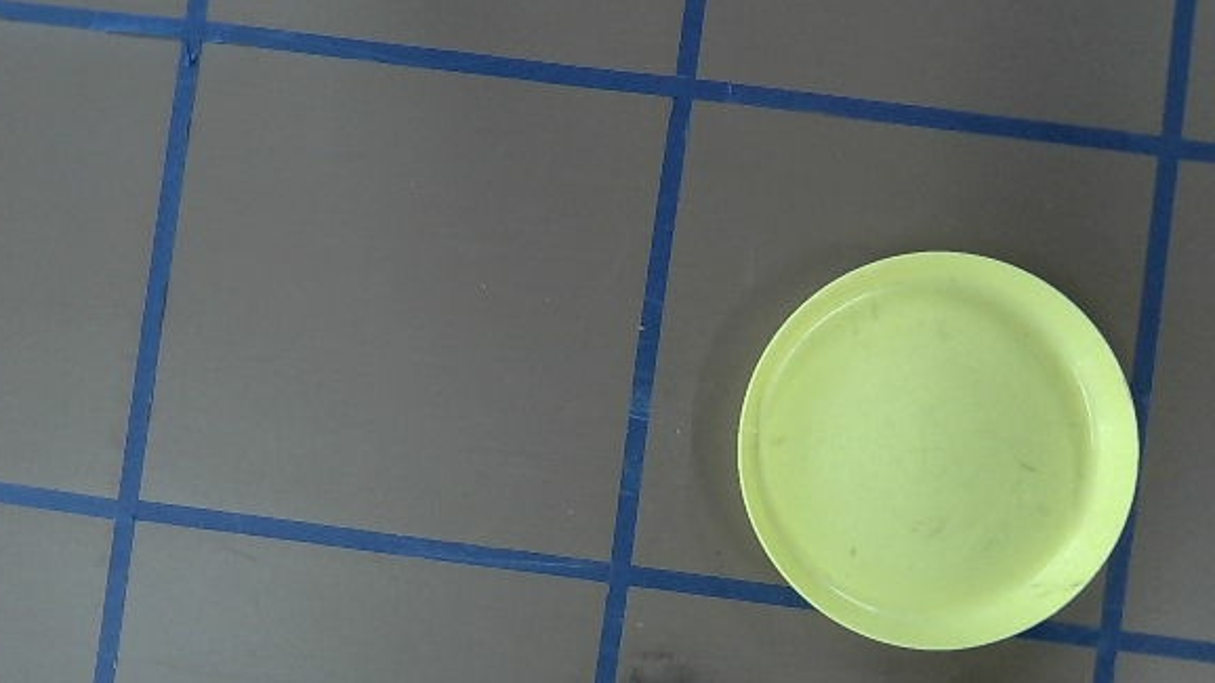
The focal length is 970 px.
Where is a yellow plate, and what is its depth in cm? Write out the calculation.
Location: (942, 448)
Edge pixels: (736, 451), (1138, 451)
Size in the image = 1138 - 736 = 402 px
True size: about 18.6 cm
Depth = focal length * true size / size in the image = 970 * 18.6 / 402 = 44.9 cm
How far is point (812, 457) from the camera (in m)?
0.466
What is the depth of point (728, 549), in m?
0.471
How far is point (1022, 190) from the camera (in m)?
0.466
